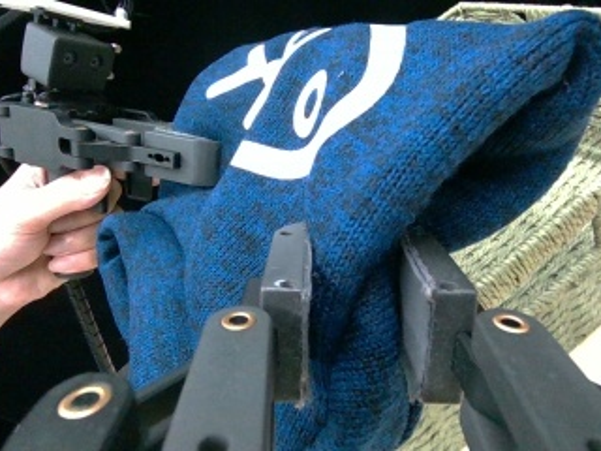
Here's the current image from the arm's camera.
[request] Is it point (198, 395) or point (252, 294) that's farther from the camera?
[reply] point (252, 294)
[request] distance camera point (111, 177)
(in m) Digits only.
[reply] 0.237
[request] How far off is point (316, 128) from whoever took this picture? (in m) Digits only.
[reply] 0.117
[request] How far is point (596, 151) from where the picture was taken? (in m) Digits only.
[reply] 0.351
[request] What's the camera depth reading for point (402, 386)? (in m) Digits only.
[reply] 0.091
